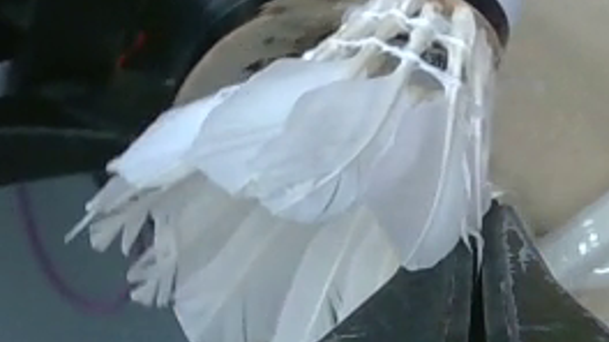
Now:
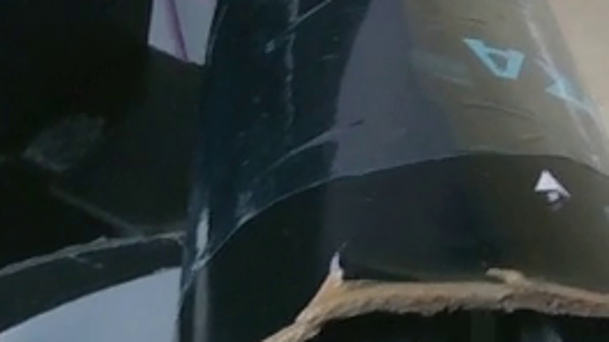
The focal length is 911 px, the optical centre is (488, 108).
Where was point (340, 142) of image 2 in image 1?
moved
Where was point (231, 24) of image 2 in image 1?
moved
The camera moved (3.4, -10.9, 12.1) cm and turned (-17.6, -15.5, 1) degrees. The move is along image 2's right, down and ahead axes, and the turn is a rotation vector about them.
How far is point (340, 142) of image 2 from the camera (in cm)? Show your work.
Match in image 1: it moved, so can't triangulate
Depth ≈ 10.9 cm
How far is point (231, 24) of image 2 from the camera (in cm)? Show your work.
Match in image 1: it moved, so can't triangulate
Depth ≈ 14.7 cm
